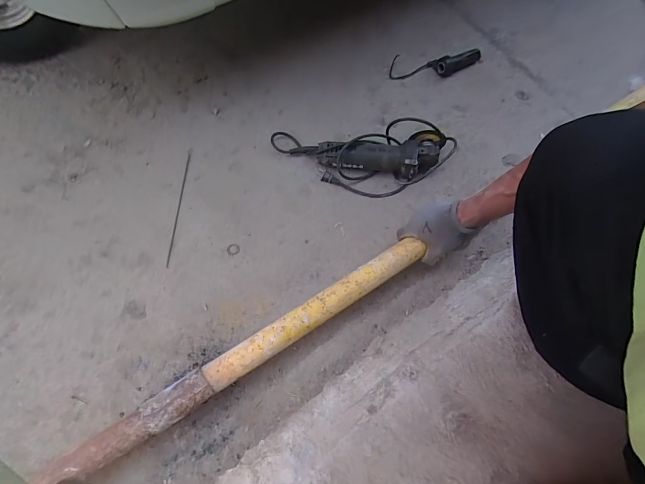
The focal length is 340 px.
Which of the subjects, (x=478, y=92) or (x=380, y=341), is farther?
(x=478, y=92)

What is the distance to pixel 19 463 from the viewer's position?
586 mm

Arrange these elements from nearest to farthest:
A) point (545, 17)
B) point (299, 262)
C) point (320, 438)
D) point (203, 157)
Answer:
1. point (320, 438)
2. point (299, 262)
3. point (203, 157)
4. point (545, 17)

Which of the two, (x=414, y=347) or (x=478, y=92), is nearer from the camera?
(x=414, y=347)

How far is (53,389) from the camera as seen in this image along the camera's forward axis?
0.620 m

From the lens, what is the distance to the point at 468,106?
90.2 centimetres

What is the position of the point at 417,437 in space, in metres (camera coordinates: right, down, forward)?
(0.151, 0.312, 0.549)

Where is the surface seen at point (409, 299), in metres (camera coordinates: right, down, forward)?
(0.174, 0.116, 0.689)

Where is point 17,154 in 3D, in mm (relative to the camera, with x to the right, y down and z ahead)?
(-727, -209, 819)

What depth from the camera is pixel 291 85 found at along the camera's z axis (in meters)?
0.923

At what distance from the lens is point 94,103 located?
2.954 ft

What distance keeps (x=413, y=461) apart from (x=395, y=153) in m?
0.589

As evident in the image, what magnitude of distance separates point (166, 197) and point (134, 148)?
17.3cm

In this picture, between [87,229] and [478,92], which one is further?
[478,92]

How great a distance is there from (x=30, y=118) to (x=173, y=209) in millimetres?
487

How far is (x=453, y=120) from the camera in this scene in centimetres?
88.1

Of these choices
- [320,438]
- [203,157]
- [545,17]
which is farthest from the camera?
[545,17]

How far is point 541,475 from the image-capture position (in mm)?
500

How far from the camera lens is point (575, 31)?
1.033 m

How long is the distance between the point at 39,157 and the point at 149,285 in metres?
0.453

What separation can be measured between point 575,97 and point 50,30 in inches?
56.46

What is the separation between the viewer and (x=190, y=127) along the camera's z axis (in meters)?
0.850

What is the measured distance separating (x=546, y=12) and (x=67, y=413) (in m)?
1.590
